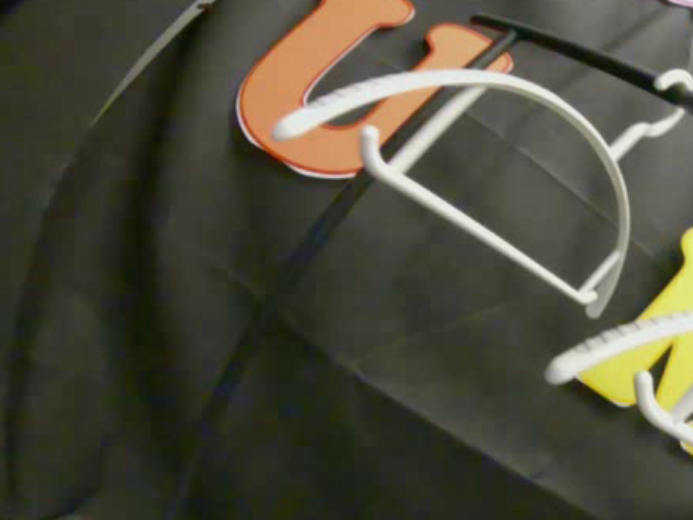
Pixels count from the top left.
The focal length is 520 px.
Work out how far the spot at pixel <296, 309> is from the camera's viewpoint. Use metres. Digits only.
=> 0.635
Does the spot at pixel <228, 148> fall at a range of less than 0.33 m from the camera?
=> no
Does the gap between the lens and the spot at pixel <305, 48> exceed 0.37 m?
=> yes
